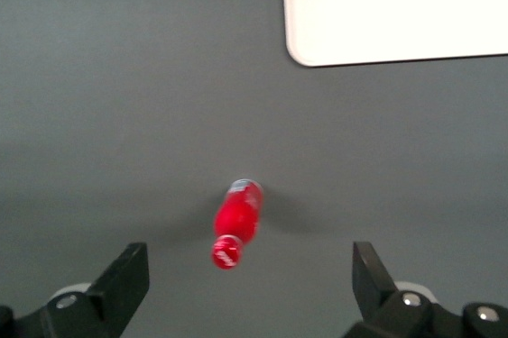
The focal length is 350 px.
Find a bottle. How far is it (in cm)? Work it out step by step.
Location: (237, 216)
Opposite edges: (217, 215), (255, 233)
Span in the image = sqrt((255 - 217)**2 + (233 - 215)**2) = 42 px
Real span ~ 4.9 cm
Depth = focal length * real span / span in the image = 350 * 4.9 / 42 = 40.8 cm
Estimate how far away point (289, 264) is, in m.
0.533
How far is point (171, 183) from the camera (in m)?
0.515
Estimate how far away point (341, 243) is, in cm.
52.7
